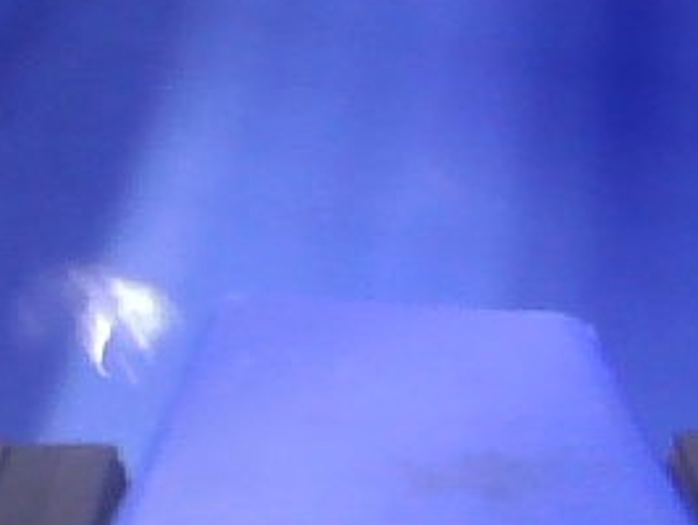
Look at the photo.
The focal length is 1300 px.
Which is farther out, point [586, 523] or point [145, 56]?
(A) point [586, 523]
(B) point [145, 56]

B

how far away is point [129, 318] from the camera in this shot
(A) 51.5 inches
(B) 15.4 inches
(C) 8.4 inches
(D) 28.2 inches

B

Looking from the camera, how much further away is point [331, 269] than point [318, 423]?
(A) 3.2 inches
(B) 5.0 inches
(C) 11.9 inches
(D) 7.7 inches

C

